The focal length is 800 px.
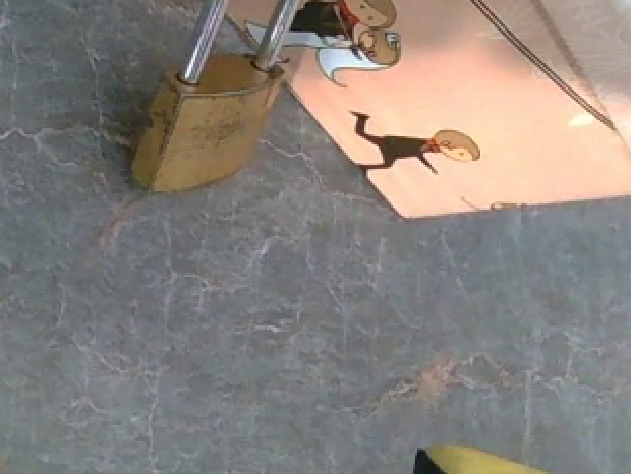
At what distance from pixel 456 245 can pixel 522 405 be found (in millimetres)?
66

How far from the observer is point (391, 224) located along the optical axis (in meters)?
0.240

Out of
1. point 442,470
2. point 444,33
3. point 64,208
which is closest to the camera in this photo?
point 442,470

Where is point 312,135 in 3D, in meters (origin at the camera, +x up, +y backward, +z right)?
(0.027, -0.214, -0.001)

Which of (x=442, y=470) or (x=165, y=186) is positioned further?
(x=165, y=186)

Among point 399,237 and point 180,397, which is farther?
point 399,237

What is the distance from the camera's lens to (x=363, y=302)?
0.743 ft

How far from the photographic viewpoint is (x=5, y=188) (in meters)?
0.143

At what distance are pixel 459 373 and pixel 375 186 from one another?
0.069 metres

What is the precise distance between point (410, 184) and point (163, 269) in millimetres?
83

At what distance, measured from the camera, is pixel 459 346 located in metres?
0.263

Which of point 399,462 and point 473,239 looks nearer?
point 399,462

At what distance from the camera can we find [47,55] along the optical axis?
152mm

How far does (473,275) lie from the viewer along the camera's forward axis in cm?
27.4

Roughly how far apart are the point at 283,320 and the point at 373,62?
6.6cm

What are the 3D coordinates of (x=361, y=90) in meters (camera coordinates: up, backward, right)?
(0.036, -0.198, 0.011)

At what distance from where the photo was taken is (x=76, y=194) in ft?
0.509

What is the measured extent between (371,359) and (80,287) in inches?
3.84

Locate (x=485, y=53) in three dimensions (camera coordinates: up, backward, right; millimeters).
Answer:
(39, -175, 36)

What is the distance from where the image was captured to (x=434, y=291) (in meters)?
0.255

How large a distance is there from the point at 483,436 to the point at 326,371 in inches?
3.26

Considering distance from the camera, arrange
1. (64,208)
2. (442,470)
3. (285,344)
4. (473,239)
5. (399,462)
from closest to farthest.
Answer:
(442,470) < (64,208) < (285,344) < (399,462) < (473,239)

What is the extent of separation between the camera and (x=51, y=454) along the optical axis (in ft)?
0.484
